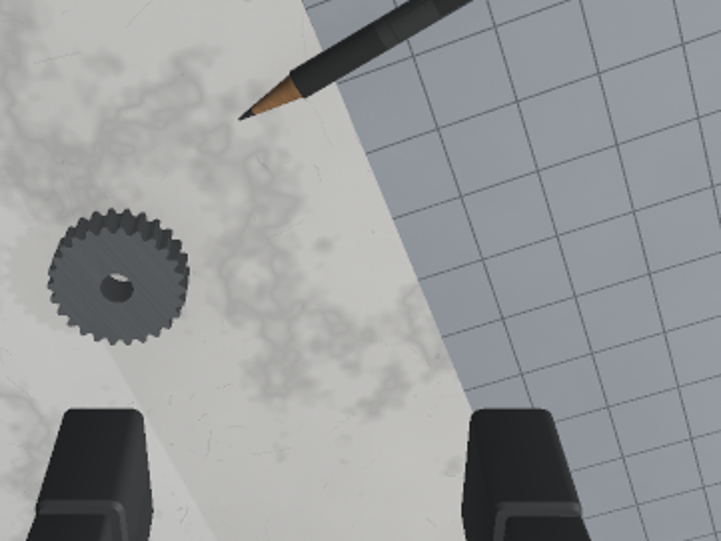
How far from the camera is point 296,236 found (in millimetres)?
340

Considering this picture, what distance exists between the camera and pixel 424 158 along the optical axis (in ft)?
1.078

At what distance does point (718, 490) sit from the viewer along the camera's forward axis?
409 millimetres

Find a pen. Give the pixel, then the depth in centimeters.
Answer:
(382, 34), 29.6 centimeters

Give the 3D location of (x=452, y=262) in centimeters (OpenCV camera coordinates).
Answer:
(3.1, -0.3, 34.9)

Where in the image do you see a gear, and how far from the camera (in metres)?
(110,296), 0.335 metres

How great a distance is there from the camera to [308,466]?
1.287 feet

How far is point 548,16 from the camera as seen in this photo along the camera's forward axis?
307 millimetres

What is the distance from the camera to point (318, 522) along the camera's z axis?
407 mm

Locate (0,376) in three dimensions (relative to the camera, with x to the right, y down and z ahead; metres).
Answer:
(-0.131, 0.039, 0.363)

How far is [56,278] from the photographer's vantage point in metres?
0.327

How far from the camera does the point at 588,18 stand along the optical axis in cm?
30.8
